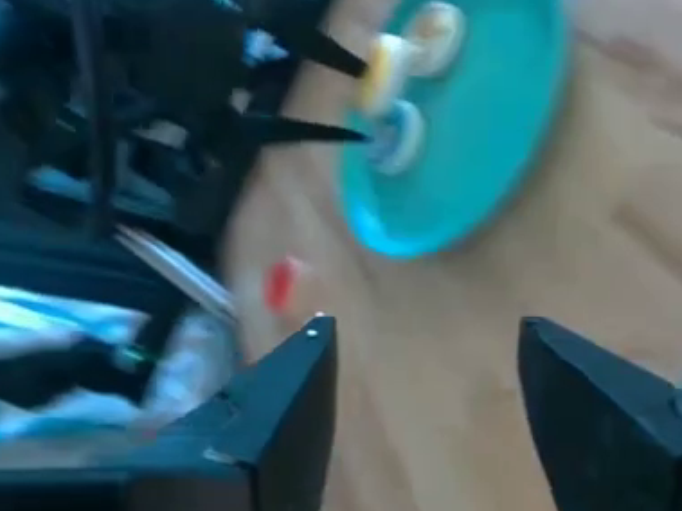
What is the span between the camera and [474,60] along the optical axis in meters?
0.35

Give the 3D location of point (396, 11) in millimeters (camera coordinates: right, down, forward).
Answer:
(39, -170, 404)

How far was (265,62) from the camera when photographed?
59.3 centimetres

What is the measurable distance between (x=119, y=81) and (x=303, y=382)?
0.24 meters

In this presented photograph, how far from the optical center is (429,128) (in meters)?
0.37

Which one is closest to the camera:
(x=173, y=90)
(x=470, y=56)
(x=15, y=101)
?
(x=15, y=101)

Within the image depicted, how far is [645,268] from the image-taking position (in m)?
0.23

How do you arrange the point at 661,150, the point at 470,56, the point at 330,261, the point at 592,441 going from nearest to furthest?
1. the point at 592,441
2. the point at 661,150
3. the point at 470,56
4. the point at 330,261

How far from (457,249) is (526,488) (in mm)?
132

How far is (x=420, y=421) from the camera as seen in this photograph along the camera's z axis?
1.065ft

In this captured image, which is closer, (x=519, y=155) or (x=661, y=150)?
(x=661, y=150)

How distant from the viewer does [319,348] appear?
3.64 inches

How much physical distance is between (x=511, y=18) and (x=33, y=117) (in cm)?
25.1

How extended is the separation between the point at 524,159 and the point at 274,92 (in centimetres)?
39.5

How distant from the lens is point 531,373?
0.10m

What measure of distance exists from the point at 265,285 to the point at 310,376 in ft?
1.56

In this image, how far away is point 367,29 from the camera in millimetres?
494

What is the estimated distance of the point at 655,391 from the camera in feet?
0.24

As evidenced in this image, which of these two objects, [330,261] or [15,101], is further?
[330,261]

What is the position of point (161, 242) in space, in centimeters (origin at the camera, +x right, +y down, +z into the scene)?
(-19.4, -1.5, 65.2)

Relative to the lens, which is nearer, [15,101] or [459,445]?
[15,101]

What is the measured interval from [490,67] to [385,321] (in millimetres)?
166

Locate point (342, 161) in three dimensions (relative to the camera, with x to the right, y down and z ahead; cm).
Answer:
(0.2, -6.8, 42.1)
